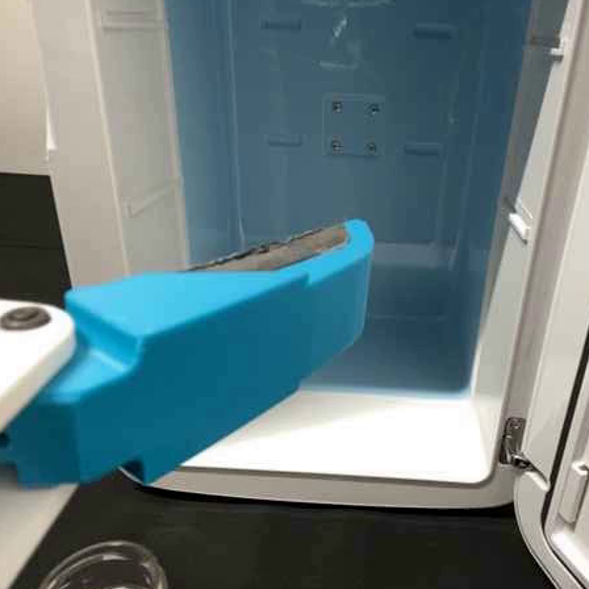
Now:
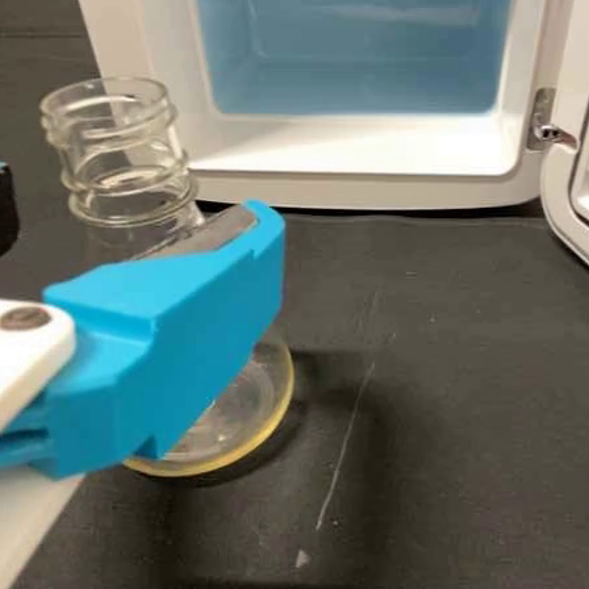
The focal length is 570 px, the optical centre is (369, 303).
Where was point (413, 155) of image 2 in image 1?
[390, 450]
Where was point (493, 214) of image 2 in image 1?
[469, 515]
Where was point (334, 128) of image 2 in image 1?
[315, 406]
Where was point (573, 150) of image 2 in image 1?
[545, 486]
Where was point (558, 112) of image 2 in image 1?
[528, 442]
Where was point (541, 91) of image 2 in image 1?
[511, 419]
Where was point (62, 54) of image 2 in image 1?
[56, 273]
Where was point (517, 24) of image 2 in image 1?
[487, 339]
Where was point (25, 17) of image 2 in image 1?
[25, 223]
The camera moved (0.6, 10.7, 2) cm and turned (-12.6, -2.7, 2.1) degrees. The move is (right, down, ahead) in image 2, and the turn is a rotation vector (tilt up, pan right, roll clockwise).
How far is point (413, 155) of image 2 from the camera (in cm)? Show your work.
Match in image 1: (390, 450)
Lens distortion: small
Corrected for the turn = (390, 450) rotated by (12.6, 2.7, -2.1) degrees = (419, 320)
Shift in y = 320 - 155 = 165 px
Pixels from centre = 320 - 303 = 17 px
Depth = (focal length × move down - pixels from centre × move ahead) / shift = (570 × 10.7 - 17 × 2) / 165 = (6099 - 34) / 165 = 6065 / 165 = 36.8 cm
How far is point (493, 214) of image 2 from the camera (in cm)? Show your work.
Match in image 1: (469, 515)
Lens distortion: small
Corrected for the turn = (469, 515) rotated by (12.6, 2.7, -2.1) degrees = (496, 378)
Shift in y = 378 - 214 = 164 px
Pixels from centre = 378 - 303 = 75 px
Depth = (focal length × move down - pixels from centre × move ahead) / shift = (570 × 10.7 - 75 × 2) / 164 = (6099 - 150) / 164 = 5949 / 164 = 36.3 cm
